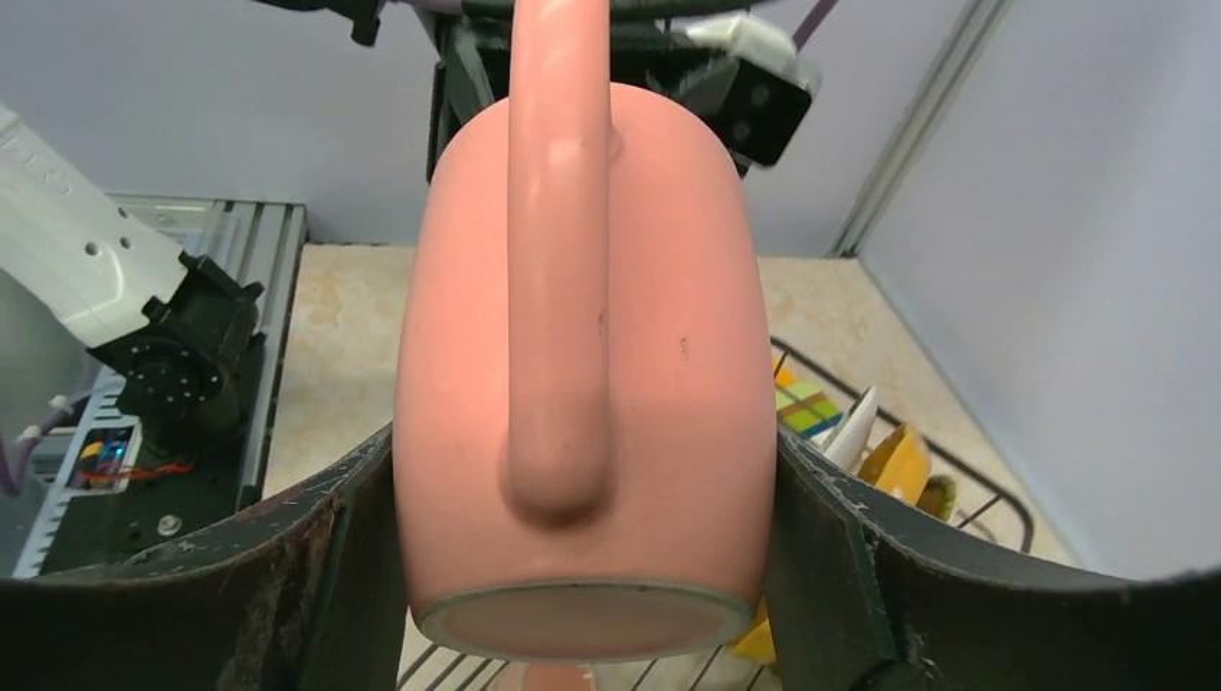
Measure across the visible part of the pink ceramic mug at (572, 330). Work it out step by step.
True size: about 6.6 cm
Edges: (403, 330), (766, 330)
Size in the image = 766 - 403 = 363 px
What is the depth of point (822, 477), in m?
0.106
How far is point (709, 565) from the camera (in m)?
0.092
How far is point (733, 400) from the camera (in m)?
0.103
